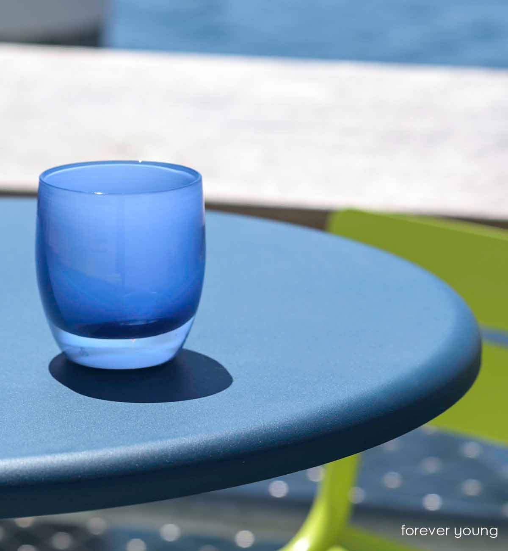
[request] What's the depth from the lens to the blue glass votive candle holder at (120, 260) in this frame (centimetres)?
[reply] 59.1 centimetres.
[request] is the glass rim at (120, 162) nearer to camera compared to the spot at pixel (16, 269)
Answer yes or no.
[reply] Yes.
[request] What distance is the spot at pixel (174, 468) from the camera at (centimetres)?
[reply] 56.3 centimetres.
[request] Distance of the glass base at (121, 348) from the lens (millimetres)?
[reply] 612 millimetres.
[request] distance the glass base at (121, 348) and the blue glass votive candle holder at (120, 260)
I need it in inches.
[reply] 1.7 inches.
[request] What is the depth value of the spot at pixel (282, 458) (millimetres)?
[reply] 583 millimetres.
